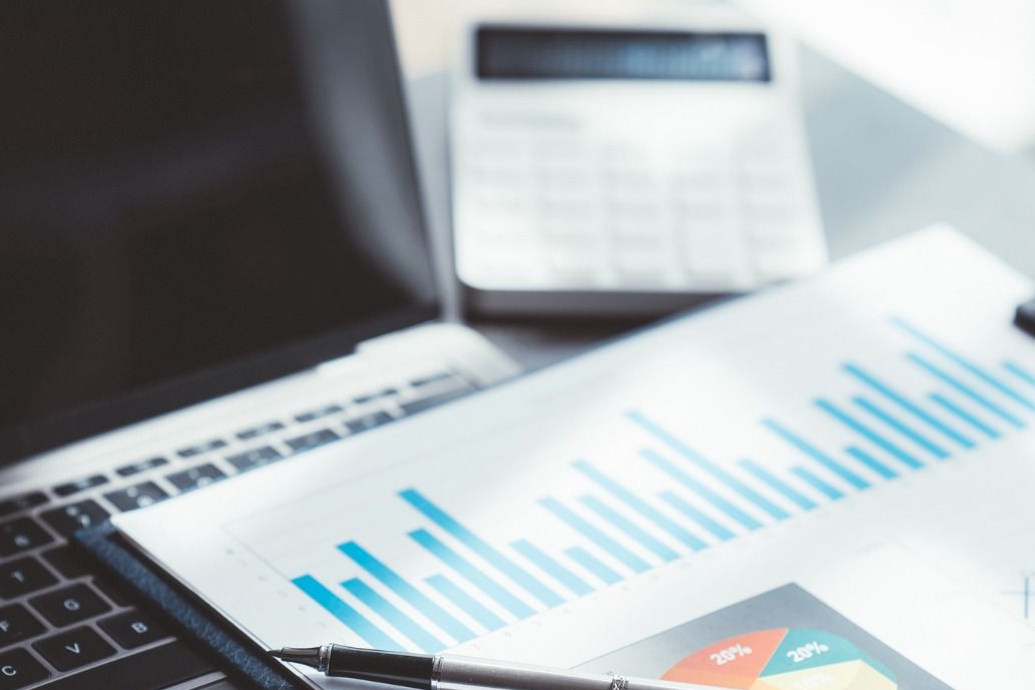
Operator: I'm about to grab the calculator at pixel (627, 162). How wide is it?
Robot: About 10.5 cm
